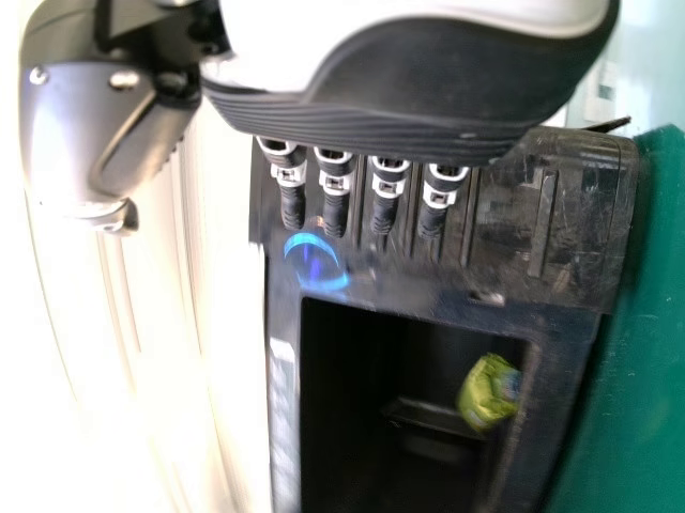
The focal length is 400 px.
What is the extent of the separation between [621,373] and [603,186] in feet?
0.359

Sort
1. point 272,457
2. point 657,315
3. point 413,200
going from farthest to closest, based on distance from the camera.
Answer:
point 272,457 → point 413,200 → point 657,315

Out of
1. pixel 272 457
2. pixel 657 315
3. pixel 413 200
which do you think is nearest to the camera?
pixel 657 315

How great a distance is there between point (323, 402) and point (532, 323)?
20.8 centimetres

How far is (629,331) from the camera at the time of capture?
203mm

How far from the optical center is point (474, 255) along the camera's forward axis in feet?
0.782

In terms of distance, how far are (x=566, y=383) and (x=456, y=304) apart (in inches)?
3.73

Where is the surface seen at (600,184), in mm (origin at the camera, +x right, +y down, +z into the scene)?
(130, -38, 205)

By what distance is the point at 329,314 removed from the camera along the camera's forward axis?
0.341 m

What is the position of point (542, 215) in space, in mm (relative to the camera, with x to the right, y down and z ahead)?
(98, -20, 219)

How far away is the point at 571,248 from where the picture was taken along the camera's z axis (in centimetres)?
21.6

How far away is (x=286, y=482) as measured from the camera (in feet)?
1.127

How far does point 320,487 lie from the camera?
1.236ft

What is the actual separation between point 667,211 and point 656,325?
0.060 m

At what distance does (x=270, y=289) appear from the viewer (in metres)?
0.301

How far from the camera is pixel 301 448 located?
33.0cm

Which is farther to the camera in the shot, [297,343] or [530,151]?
[297,343]

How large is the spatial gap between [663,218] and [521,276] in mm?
88

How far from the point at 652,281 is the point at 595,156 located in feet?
0.251

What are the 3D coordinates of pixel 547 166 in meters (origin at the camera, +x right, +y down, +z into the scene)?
(0.100, -0.048, 0.214)

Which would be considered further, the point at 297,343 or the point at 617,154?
the point at 297,343

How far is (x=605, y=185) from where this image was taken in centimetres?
20.4

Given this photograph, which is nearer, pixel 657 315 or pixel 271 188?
pixel 657 315
